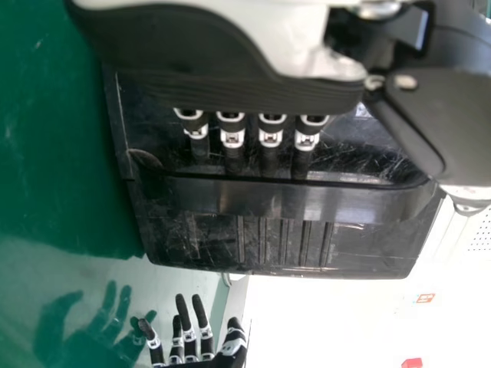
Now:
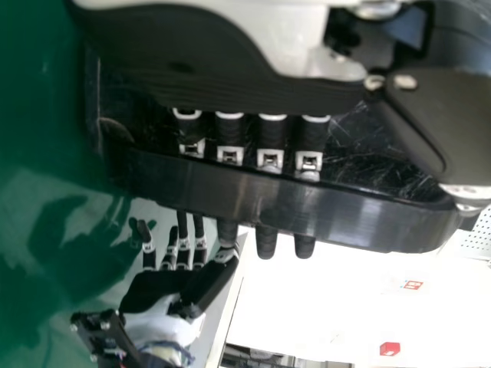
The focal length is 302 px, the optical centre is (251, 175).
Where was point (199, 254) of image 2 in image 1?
[206, 342]
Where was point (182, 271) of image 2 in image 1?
[193, 363]
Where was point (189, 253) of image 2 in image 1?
[196, 343]
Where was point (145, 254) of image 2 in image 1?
[151, 351]
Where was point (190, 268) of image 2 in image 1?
[199, 359]
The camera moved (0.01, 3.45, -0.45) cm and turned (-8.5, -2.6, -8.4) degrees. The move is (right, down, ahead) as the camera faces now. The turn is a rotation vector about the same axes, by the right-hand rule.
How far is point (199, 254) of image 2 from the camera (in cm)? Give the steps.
Same point in image 1: (206, 342)
Lens distortion: too large to triangulate
Depth by eye ≈ 27.3 cm
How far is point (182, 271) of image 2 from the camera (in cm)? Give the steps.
Same point in image 1: (193, 363)
Lens distortion: too large to triangulate
Depth by eye ≈ 24.6 cm
